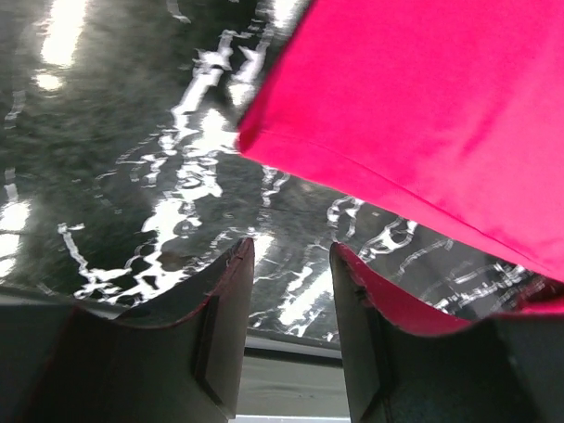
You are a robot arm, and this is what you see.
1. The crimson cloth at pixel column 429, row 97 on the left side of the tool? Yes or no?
No.
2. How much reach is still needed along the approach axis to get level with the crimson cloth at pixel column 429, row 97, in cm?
7.9 cm.
